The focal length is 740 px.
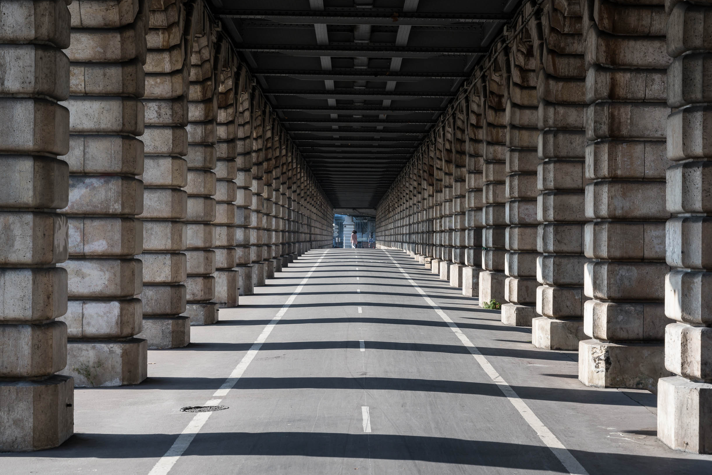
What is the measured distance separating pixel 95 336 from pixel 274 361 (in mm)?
3491

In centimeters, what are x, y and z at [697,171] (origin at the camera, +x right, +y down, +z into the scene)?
(412, -79, 894)

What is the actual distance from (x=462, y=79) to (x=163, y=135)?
16171 millimetres

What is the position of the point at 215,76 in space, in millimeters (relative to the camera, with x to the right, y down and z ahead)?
(-3909, -4471, 20583)

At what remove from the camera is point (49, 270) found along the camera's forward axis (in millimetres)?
8845

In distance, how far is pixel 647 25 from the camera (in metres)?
12.7

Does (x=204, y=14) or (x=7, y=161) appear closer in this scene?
(x=7, y=161)

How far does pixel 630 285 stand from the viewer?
12.8 meters

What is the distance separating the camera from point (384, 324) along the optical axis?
19566 mm

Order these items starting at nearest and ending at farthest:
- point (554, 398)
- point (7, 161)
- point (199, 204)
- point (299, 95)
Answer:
1. point (7, 161)
2. point (554, 398)
3. point (199, 204)
4. point (299, 95)

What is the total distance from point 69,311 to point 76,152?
2659 mm

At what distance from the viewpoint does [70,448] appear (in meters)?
8.53

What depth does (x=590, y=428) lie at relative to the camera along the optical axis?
31.5ft

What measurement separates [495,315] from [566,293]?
6.37 meters

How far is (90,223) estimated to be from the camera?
12.4m

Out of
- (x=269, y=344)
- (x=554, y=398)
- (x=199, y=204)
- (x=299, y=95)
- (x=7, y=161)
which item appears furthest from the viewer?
(x=299, y=95)

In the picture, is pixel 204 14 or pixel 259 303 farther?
pixel 259 303

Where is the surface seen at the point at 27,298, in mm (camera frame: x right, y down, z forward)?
(-3813, 712, 8596)

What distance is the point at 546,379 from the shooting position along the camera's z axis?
12860mm

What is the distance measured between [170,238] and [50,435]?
7931 millimetres

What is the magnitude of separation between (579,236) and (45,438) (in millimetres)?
11999

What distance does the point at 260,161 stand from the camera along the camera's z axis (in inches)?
1325

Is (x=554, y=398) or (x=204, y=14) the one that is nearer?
(x=554, y=398)
